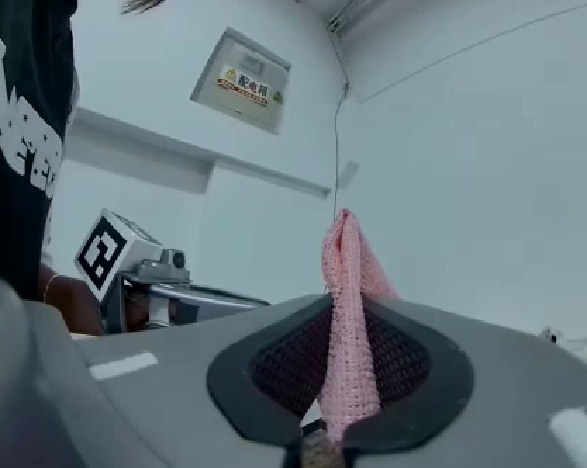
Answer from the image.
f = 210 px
Relative to the camera, pixel <327, 135> is deeper than pixel <486, 108> by 65.4 cm.
The photo places pixel <228, 312> at a depth of 18.5 cm.
Comparing how far pixel <435, 47> and pixel <401, 68> are from the camera, the farther is pixel <401, 68>.
Relative to the camera, pixel <265, 16> sits at a depth of 96.8 cm.
From the lens, pixel <396, 159> is about 96.6 cm away.
